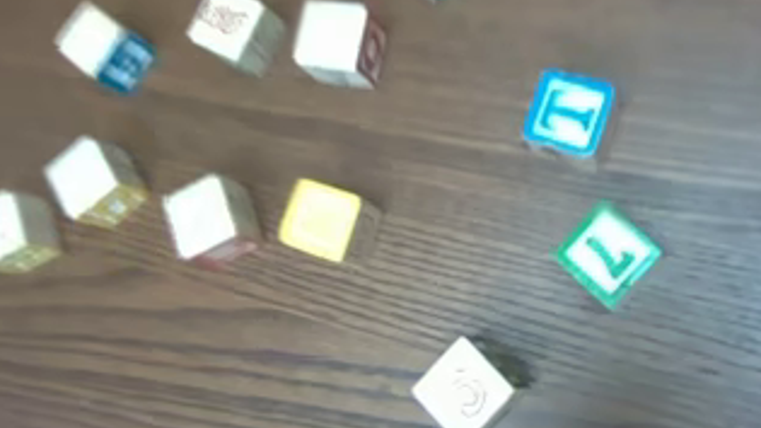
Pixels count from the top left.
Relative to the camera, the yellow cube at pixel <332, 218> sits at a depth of 13.1 inches.
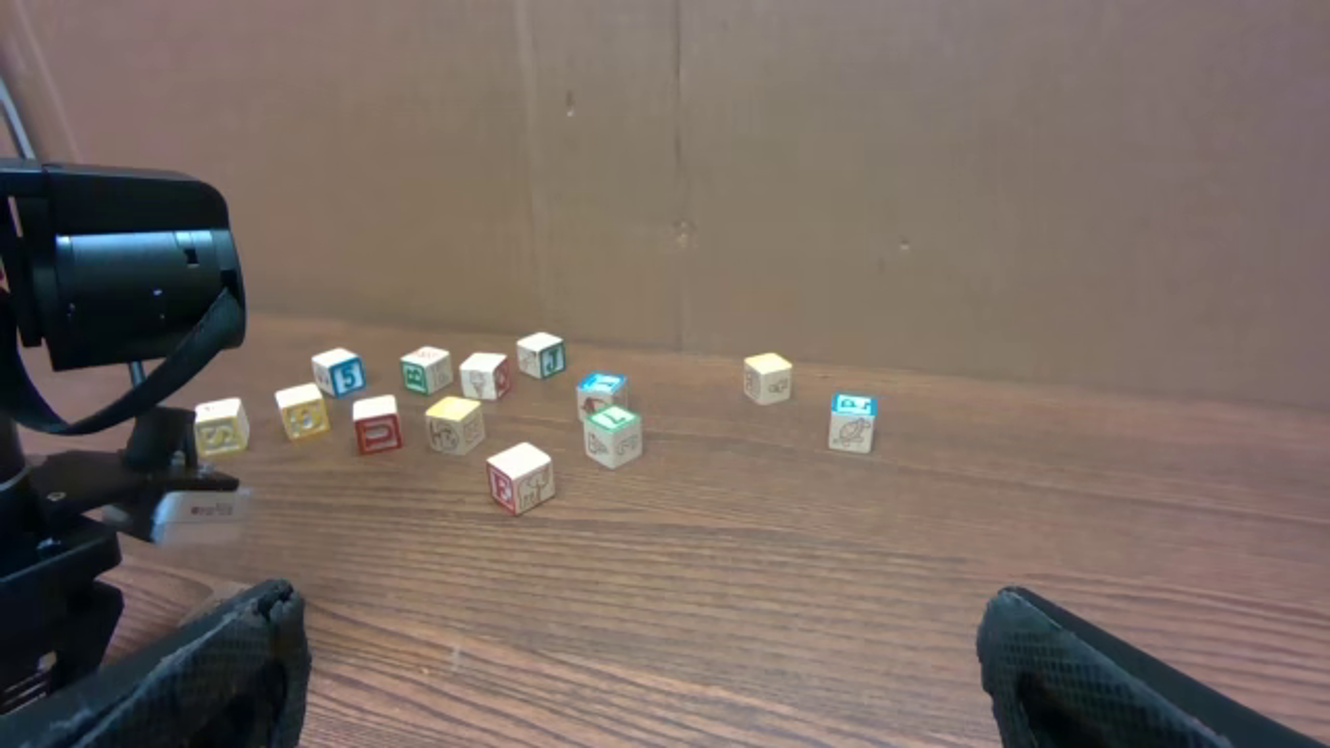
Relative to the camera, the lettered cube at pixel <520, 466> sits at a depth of 16.6 inches.
